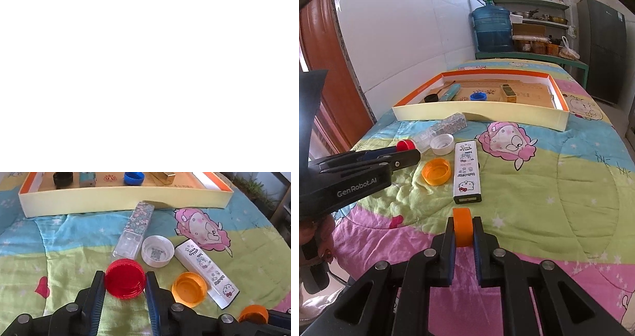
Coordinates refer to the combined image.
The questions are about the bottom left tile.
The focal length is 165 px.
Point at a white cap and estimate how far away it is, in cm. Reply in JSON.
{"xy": [157, 251], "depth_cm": 15.4}
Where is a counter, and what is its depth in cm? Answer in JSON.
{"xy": [17, 253], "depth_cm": 13.5}
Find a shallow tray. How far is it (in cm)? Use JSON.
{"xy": [124, 205], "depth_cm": 19.0}
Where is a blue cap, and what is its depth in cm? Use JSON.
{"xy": [134, 177], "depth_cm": 24.8}
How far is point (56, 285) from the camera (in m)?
0.122
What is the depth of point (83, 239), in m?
0.157
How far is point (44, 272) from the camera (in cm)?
12.8
